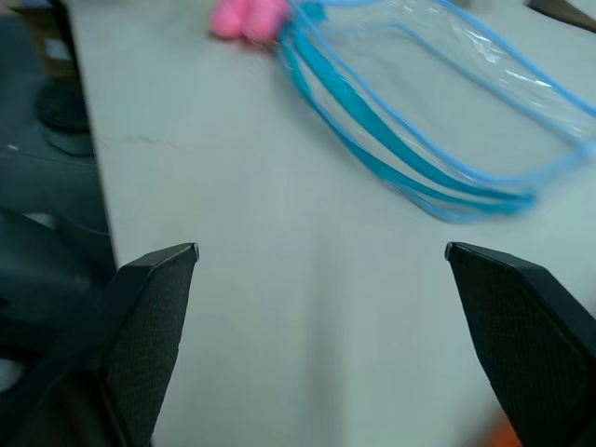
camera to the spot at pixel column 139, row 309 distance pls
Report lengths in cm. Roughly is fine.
7
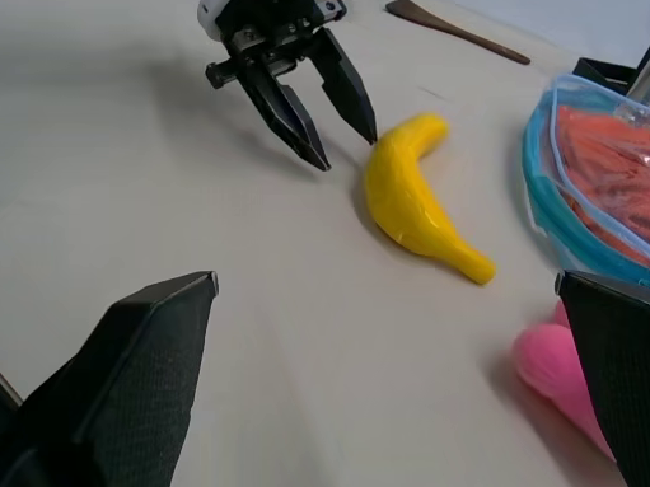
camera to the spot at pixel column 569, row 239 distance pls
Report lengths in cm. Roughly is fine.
27
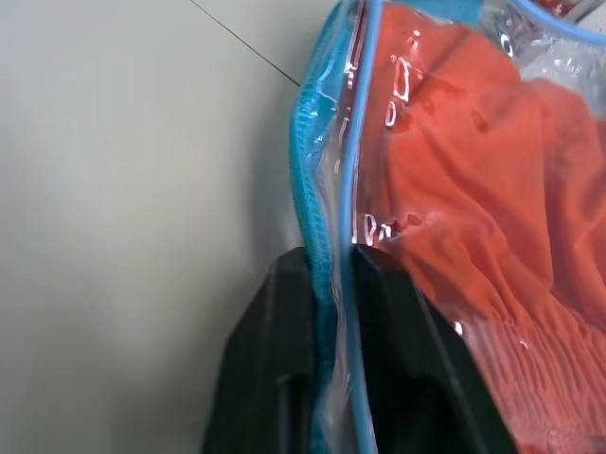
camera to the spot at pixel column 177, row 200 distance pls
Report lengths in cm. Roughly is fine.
12
